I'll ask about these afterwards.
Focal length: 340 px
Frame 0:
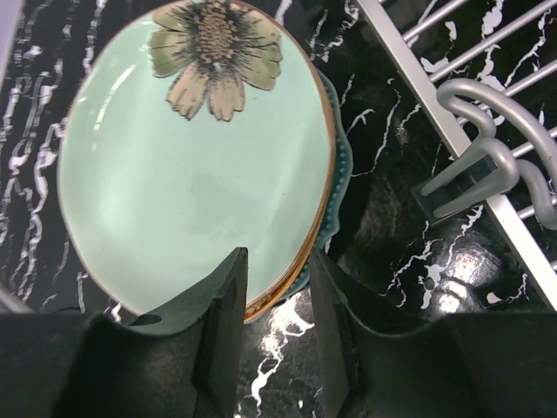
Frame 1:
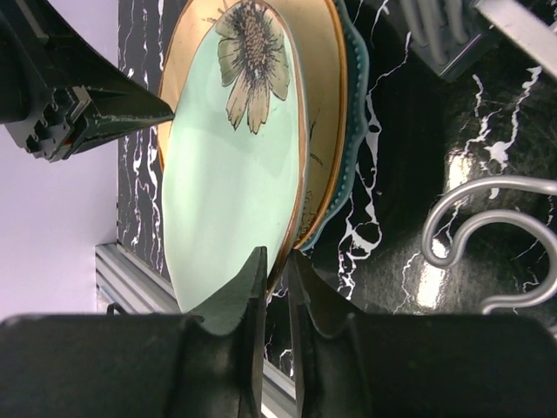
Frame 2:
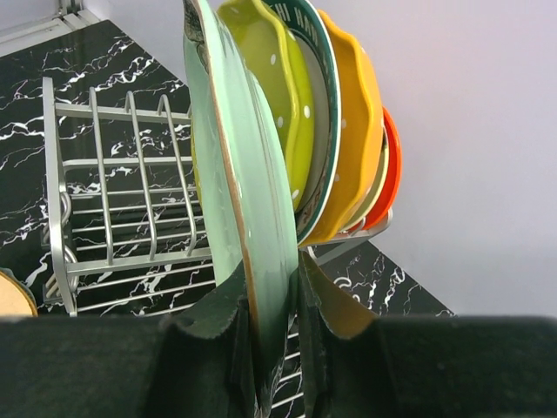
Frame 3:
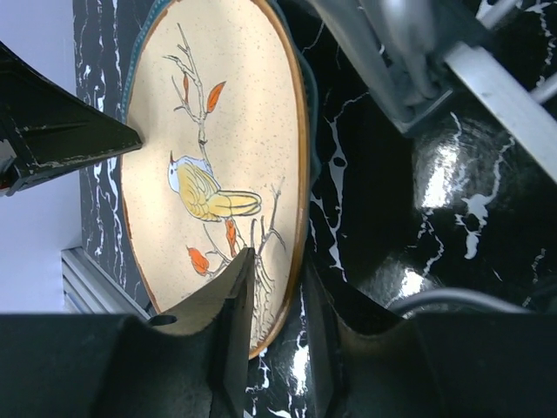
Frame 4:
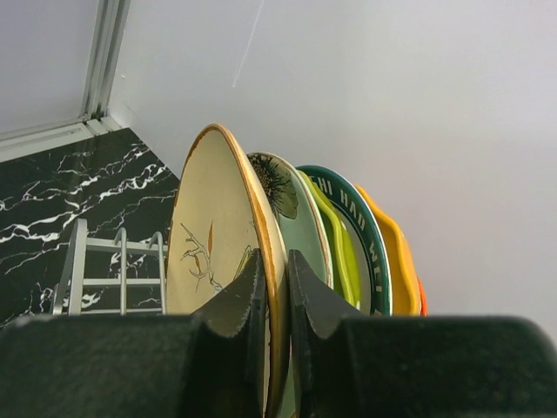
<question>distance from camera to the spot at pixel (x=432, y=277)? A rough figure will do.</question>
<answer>About 47 centimeters from the camera.</answer>
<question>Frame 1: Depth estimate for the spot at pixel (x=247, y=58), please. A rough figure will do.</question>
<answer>It's about 20 centimeters away.</answer>
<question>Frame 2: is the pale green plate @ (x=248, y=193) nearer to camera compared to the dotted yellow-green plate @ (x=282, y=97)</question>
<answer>yes</answer>
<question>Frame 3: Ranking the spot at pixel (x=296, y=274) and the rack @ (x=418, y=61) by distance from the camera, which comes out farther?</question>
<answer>The spot at pixel (x=296, y=274).</answer>
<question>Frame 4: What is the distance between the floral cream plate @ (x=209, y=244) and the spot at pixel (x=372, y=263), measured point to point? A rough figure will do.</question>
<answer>Best guess: 11 centimeters.</answer>
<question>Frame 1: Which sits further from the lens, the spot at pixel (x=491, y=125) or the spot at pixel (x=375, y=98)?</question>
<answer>The spot at pixel (x=375, y=98), by depth.</answer>
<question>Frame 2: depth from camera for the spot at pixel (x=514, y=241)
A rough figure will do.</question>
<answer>About 49 centimeters from the camera.</answer>
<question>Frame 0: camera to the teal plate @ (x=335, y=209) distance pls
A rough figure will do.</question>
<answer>Around 19 centimeters.</answer>
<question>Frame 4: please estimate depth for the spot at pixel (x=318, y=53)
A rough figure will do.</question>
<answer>Close to 42 centimeters.</answer>
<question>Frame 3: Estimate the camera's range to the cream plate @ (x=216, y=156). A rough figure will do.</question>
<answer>The cream plate @ (x=216, y=156) sits about 19 centimeters away.</answer>
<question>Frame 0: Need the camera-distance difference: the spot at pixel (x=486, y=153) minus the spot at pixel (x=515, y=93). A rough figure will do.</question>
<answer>Around -9 centimeters, I think.</answer>
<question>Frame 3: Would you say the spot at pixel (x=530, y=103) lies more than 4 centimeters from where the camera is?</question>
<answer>yes</answer>
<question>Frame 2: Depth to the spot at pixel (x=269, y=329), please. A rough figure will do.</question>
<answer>About 10 centimeters.</answer>
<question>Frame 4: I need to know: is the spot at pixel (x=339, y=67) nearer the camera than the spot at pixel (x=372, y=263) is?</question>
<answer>no</answer>
